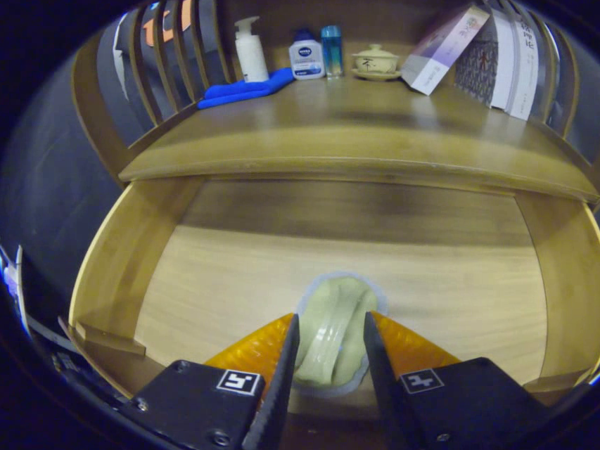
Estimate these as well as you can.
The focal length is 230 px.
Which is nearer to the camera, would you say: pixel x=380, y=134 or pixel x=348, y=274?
pixel x=380, y=134
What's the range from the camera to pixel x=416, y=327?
0.163 m
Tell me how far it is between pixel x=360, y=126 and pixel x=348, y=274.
0.155 m
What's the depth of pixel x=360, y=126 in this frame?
0.165 m
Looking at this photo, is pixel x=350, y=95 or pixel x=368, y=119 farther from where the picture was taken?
pixel x=350, y=95
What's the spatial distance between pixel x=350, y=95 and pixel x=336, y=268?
0.235 m
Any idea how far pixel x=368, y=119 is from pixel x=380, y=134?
0.036 m
